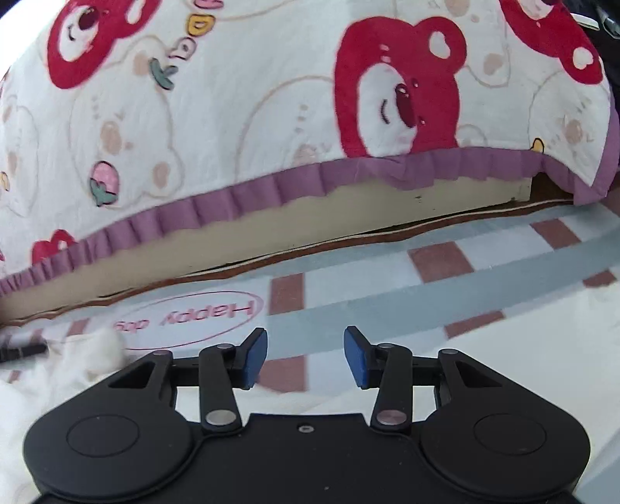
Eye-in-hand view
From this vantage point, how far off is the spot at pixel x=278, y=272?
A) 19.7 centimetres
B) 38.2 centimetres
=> B
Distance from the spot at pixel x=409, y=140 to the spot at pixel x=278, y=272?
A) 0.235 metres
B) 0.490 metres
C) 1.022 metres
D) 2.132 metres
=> A
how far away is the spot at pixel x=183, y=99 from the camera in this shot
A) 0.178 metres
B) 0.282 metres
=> B
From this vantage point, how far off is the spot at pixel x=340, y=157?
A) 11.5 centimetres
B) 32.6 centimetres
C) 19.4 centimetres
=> B
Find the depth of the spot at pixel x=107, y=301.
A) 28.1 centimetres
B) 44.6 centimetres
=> B
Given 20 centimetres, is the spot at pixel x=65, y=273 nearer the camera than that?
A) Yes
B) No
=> B
